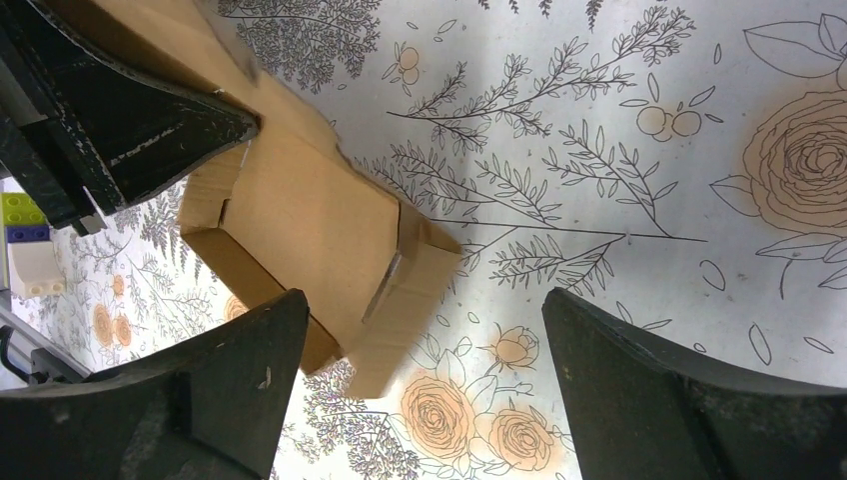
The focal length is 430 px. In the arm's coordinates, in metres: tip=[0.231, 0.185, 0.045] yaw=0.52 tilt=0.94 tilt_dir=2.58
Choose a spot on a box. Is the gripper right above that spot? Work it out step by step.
Box: at (290, 222)
Where the gripper would land: (479, 280)
Gap right in the image ≈ -0.108 m
Gap up in the image ≈ 0.025 m
Image right, in the arm's axes = (cos(yaw), sin(yaw)) = (cos(0.52), sin(0.52)) = (0.868, 0.497)
Image up, in the arm's axes = (-sin(yaw), cos(yaw)) = (-0.497, 0.868)
Move = gap right * image right + gap up * image up = -0.108 * (0.868, 0.497) + 0.025 * (-0.497, 0.868) = (-0.106, -0.032) m
New position = tip + move = (0.231, 0.185) + (-0.106, -0.032) = (0.125, 0.153) m
Length of the move = sqrt((-0.106)^2 + (-0.032)^2) = 0.111 m
Lined up (within 0.02 m)? 0.111 >= 0.02, so no
